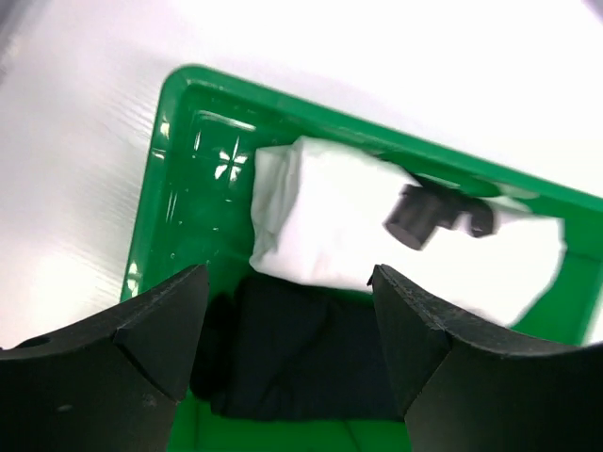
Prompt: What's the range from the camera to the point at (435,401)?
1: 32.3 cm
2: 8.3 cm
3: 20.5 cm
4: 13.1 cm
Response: 2

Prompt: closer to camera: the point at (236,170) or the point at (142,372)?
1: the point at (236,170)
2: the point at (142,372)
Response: 2

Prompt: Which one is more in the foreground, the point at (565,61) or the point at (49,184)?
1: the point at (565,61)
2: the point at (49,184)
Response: 2

